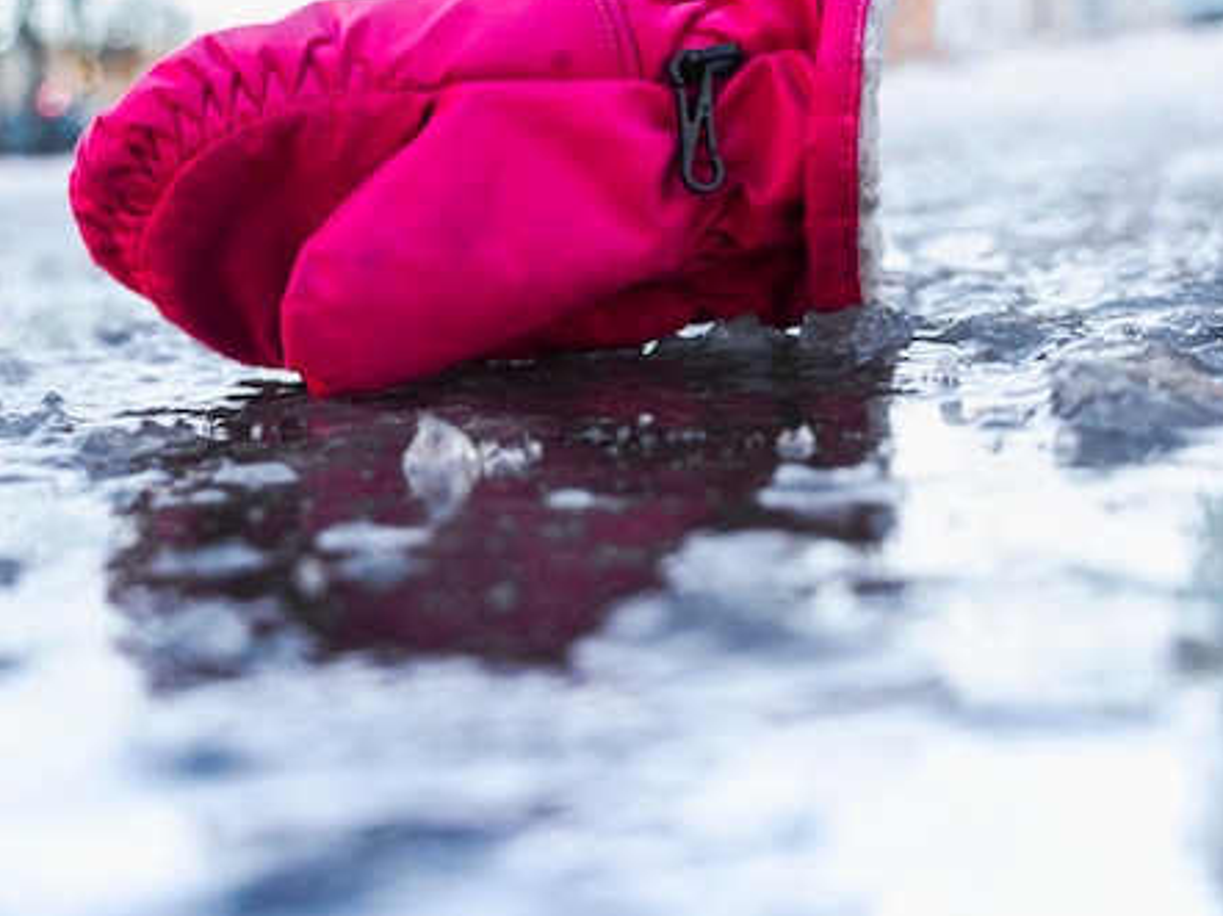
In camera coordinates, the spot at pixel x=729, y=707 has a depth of 467 mm.
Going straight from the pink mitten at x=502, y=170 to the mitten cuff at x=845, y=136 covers 86 mm.
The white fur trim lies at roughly 739 mm from the camera.
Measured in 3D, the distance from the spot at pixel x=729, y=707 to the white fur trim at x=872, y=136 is 297 mm.
